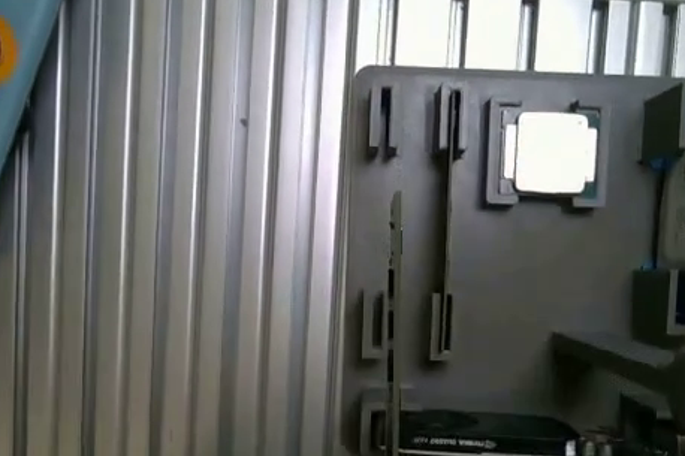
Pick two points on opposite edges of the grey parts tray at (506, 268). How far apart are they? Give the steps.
Physical span ≈ 16.7 cm
Edges: (347, 253), (641, 265)
Span in the image = √((641 − 347)² + (265 − 253)²) = 294 px
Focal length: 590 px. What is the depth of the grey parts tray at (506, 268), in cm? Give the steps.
Depth = focal length × physical span ÷ span in the image = 590 × 16.7 ÷ 294 = 33.5 cm
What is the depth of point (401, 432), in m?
0.268
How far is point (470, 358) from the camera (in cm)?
33.3
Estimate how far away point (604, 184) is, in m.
0.317
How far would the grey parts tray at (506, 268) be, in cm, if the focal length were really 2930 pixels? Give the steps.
Depth = focal length × physical span ÷ span in the image = 2930 × 16.7 ÷ 294 = 166.4 cm
